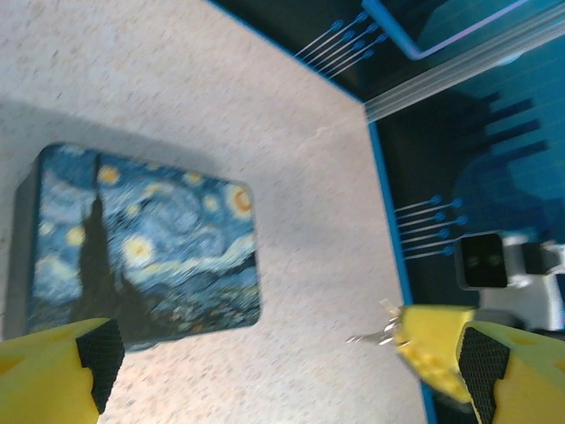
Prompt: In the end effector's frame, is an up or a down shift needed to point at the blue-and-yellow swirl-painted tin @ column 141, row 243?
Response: Down.

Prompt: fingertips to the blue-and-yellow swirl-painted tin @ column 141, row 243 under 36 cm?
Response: Yes.

